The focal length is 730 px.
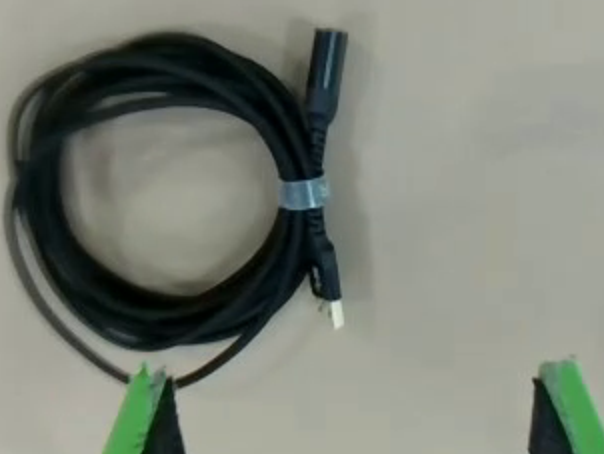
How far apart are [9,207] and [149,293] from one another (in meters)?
0.066

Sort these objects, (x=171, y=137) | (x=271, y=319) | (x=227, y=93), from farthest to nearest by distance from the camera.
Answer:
(x=271, y=319)
(x=171, y=137)
(x=227, y=93)

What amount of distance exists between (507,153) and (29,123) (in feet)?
0.613

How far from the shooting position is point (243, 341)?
28.2 centimetres

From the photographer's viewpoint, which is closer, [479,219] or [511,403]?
[479,219]

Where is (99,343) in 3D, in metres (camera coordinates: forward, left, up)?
(0.295, 0.085, -0.049)

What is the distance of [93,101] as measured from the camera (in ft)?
0.824

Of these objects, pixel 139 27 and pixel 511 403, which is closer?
pixel 139 27

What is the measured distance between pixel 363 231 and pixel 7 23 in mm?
163

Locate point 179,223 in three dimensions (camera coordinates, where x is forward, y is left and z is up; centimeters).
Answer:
(28.2, 4.8, 0.1)

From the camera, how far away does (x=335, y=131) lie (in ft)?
0.898

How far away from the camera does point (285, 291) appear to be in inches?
10.85

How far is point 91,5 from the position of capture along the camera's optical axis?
259 millimetres

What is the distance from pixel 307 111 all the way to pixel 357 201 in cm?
4.5

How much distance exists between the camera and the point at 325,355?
0.298 metres

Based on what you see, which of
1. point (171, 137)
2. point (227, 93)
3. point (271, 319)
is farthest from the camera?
point (271, 319)

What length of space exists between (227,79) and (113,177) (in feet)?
0.205

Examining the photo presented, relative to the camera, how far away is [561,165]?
0.279 metres

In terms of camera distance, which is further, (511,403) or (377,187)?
(511,403)

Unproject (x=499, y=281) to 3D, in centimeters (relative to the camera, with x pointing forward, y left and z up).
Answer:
(29.1, -8.1, -2.3)

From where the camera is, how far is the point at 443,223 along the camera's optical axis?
0.932 feet

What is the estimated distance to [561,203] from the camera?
283 mm

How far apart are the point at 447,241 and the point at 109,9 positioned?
0.160m
